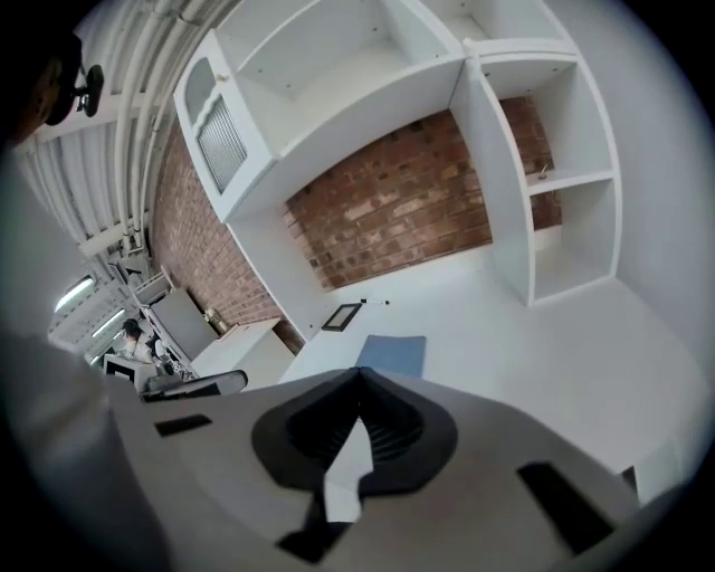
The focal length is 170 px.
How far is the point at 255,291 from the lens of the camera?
3.692ft

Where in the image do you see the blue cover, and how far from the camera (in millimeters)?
(391, 353), 396 millimeters

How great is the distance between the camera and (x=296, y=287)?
2.124ft

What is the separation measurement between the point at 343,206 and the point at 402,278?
1.218 feet

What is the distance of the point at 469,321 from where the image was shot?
0.37 m

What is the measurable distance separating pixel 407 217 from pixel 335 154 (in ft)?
1.07

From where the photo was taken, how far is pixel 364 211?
0.62m

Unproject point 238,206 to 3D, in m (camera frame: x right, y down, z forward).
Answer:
(-0.356, -0.235, 0.401)

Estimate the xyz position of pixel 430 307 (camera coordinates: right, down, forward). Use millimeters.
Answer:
(214, 65, 489)

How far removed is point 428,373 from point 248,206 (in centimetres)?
66.8

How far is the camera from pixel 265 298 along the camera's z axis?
44.45 inches

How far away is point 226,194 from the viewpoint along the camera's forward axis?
37.1cm

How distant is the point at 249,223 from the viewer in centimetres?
50.8

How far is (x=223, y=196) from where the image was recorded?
0.38 m

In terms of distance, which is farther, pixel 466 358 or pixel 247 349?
pixel 247 349

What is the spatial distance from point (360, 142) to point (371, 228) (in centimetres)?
31.5

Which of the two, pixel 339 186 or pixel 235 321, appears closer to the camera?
pixel 339 186
